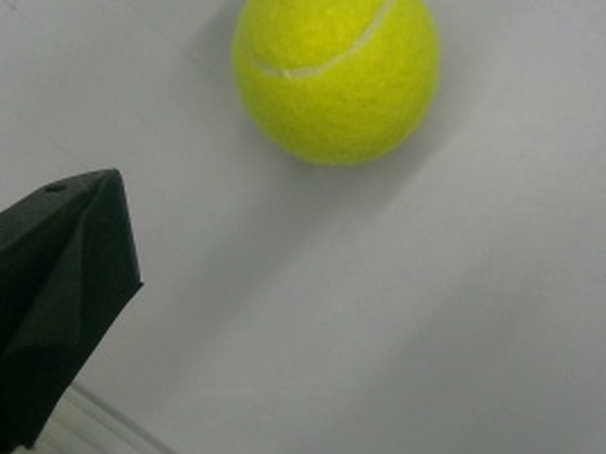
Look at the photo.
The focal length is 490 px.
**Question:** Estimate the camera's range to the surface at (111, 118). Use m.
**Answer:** 0.198 meters

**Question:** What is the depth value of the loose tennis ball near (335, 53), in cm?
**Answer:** 13.1 centimeters

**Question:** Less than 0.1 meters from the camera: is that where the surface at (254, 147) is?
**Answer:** no

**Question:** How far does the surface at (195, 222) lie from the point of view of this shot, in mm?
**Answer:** 203 millimeters

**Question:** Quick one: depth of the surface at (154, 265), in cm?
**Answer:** 20.6 centimeters

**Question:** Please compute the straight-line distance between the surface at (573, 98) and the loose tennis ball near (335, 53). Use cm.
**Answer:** 11.9 centimeters

